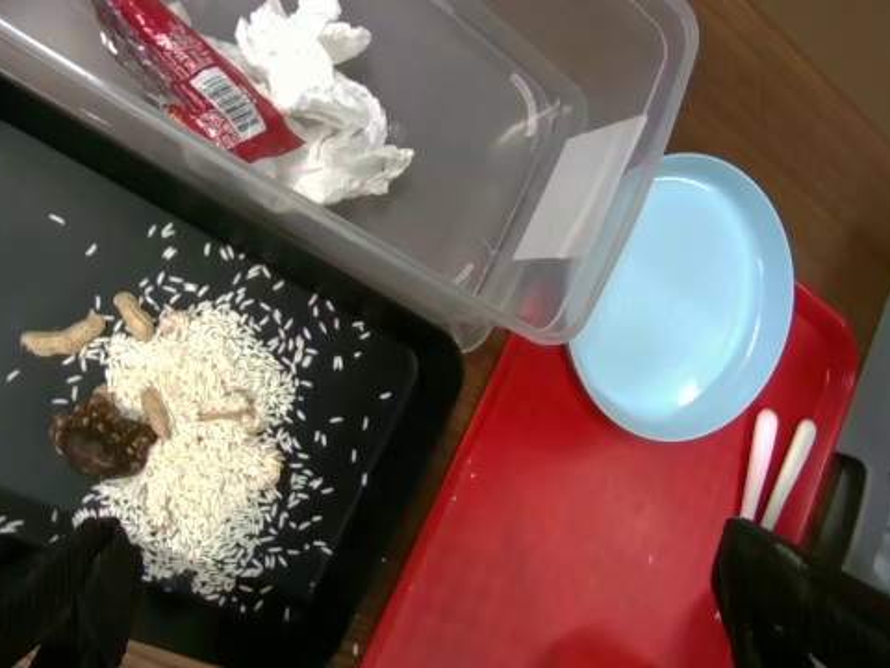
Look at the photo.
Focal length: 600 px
The red tray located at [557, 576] sits 13in from the gripper's fingertips.
The TCP reaches the red-and-white wrapper after a tool-frame translation of 4in left, 2in up and 8in forward.
Measured at the fingertips, my distance to the plate located at [679, 342] is 15in.
